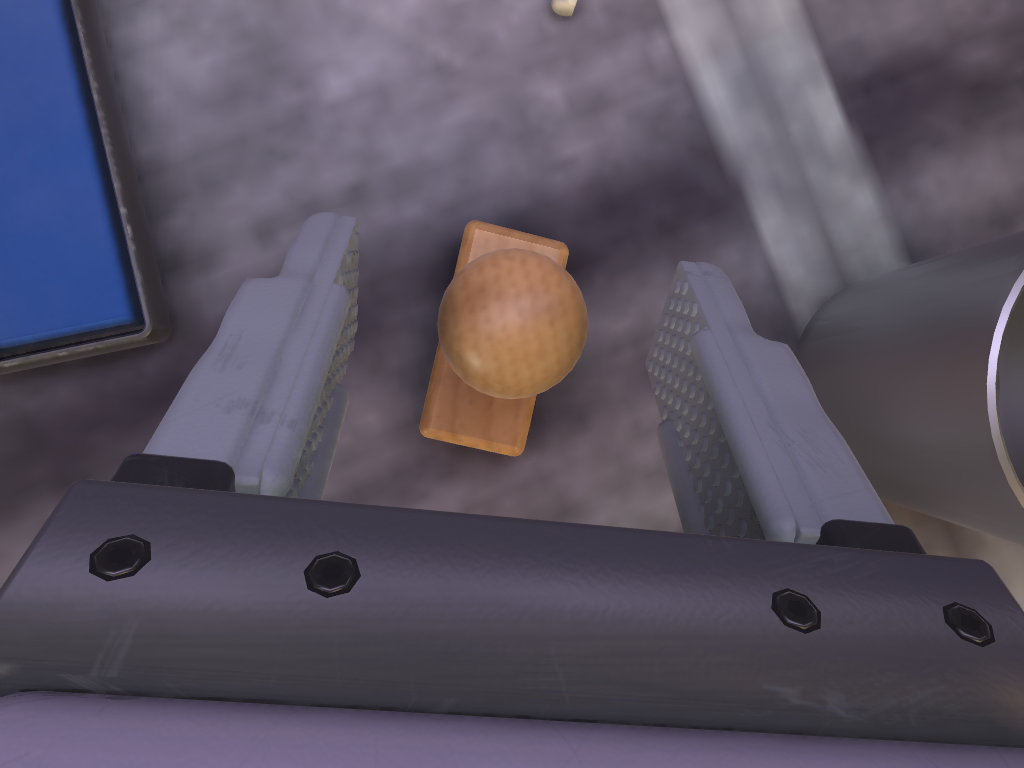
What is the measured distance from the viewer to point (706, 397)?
12.2 centimetres

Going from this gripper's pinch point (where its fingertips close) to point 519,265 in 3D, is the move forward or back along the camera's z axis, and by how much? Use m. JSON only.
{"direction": "back", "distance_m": 0.018}

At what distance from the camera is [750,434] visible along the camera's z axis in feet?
0.339

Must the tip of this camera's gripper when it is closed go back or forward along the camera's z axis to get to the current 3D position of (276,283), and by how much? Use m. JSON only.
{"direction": "back", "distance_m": 0.038}

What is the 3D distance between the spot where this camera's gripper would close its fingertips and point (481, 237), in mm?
43

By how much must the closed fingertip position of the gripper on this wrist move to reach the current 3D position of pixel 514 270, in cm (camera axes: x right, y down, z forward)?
(0.0, -0.2, -1.8)

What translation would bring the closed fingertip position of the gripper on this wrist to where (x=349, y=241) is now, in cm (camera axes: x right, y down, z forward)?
(-3.1, -0.8, -2.1)

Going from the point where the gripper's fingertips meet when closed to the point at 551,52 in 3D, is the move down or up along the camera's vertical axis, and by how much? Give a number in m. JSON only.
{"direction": "up", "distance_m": 0.081}

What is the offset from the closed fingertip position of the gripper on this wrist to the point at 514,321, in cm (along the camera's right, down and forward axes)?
(0.0, 0.8, -2.3)

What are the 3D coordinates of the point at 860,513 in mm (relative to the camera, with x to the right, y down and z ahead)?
(46, 17, 91)

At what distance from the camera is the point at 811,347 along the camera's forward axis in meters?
0.207

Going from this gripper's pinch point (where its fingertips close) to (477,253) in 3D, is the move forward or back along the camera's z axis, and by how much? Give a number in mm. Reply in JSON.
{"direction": "forward", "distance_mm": 37}

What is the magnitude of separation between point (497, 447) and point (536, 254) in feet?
0.223

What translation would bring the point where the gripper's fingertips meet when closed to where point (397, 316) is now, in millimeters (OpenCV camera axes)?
(-34, 0, 51)

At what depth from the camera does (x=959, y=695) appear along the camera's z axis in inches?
2.39

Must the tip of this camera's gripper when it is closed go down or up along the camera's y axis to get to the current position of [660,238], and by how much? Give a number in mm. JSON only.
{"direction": "up", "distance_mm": 25}

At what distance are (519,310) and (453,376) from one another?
62 millimetres

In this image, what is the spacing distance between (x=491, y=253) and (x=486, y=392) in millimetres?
28

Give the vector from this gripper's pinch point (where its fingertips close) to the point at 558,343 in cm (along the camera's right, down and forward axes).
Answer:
(0.9, 1.2, -1.8)

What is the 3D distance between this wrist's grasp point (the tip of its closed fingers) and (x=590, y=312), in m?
0.062
